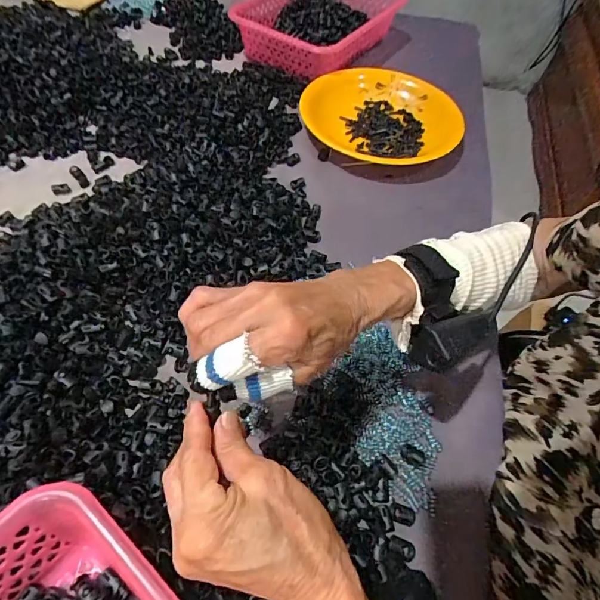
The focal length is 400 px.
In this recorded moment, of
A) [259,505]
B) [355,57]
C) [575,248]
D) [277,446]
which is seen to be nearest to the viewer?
[259,505]

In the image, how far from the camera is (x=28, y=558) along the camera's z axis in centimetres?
28.1

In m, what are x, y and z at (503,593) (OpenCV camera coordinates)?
(0.144, 0.208, 0.286)

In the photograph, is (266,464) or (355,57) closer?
(266,464)

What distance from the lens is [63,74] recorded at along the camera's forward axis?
0.601m

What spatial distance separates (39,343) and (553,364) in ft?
1.503

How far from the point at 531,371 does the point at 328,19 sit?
0.725 metres

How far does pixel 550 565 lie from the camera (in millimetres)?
282

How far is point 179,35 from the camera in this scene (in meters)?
0.772

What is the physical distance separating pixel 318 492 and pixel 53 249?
35.4cm

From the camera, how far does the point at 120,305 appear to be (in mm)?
421

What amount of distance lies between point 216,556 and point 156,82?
62.0 centimetres

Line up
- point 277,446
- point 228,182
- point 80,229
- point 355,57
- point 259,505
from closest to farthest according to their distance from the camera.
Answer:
point 259,505, point 277,446, point 80,229, point 228,182, point 355,57

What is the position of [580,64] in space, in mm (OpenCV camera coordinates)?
(819, -689, 1173)

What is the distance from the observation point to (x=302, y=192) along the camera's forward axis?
55.1 centimetres

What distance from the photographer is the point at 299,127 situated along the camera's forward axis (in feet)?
2.060

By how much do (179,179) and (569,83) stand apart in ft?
4.117

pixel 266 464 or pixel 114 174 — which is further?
pixel 114 174

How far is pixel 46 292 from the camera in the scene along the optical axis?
398 mm

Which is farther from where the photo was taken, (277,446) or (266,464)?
(277,446)

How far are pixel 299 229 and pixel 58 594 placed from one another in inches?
16.00

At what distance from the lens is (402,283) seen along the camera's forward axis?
299 millimetres

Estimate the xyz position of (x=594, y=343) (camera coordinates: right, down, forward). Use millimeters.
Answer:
(218, 32, 297)
